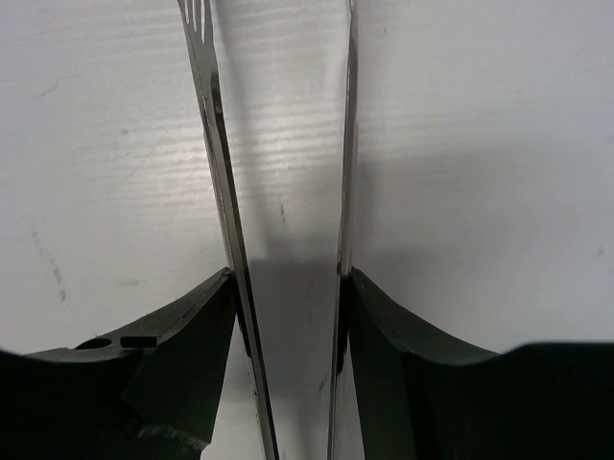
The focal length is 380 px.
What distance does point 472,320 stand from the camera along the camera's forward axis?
165mm

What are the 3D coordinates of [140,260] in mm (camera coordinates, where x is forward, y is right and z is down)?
(168, -75, 11)

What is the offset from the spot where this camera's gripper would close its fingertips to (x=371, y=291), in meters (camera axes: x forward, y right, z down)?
(-0.033, 0.026, 0.001)

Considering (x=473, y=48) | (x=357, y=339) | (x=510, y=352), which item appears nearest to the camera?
(x=510, y=352)

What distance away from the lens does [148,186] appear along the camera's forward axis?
0.163m

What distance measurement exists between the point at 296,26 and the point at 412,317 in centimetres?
12.4

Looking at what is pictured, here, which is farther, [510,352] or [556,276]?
[556,276]

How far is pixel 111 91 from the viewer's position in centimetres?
15.8

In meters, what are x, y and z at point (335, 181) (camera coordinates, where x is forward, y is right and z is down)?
(0.159, 0.012, -0.023)

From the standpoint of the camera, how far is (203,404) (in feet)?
0.339

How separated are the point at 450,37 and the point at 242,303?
0.141 m

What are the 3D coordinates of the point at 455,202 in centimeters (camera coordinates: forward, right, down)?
(15.8, 6.2, -1.4)

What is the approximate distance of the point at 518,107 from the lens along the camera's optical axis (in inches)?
5.97

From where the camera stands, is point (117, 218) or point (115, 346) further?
point (117, 218)

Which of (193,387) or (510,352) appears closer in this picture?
(510,352)

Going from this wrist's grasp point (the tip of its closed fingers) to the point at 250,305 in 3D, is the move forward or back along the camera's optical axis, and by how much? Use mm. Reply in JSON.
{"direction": "forward", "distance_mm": 18}

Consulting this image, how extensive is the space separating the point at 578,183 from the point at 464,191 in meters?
0.047

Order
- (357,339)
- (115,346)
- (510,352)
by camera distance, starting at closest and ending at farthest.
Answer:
(510,352) → (115,346) → (357,339)

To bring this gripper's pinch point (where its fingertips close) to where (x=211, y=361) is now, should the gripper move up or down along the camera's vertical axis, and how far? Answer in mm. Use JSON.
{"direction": "down", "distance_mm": 21}

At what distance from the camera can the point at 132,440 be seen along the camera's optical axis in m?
0.066

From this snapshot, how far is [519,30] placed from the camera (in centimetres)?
14.7

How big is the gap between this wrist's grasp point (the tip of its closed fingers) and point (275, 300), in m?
0.023

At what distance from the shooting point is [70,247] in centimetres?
16.9

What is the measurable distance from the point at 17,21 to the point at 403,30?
160mm

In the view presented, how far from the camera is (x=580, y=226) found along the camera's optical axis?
158 mm

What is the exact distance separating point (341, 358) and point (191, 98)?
0.131 meters

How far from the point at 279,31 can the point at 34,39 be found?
0.104 metres
